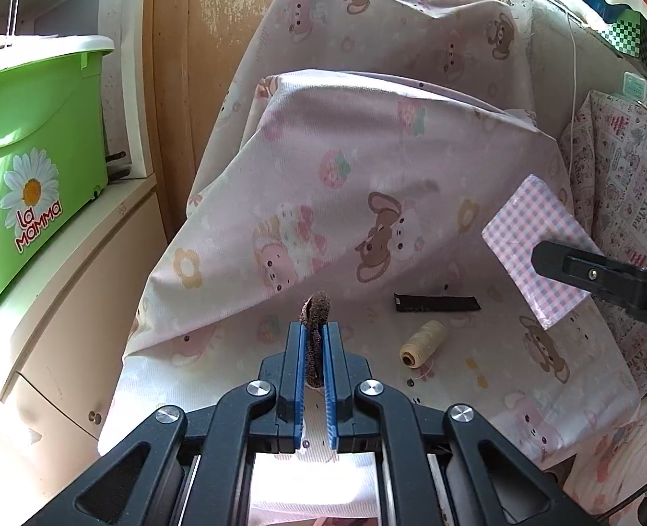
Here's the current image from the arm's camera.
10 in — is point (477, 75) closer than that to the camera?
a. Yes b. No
b
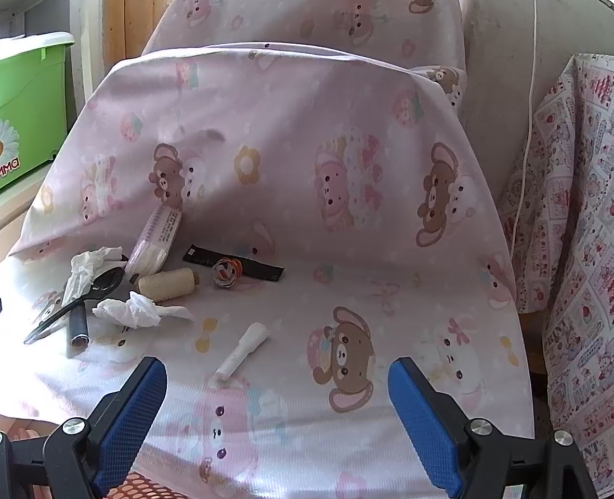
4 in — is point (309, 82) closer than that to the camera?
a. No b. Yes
a
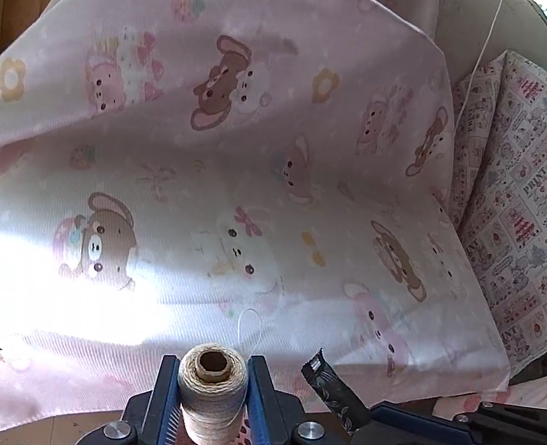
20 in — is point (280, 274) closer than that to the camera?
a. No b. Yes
b
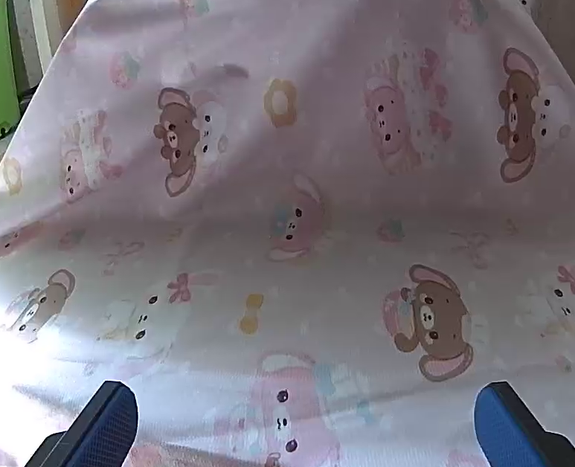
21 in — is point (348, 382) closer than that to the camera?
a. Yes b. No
a
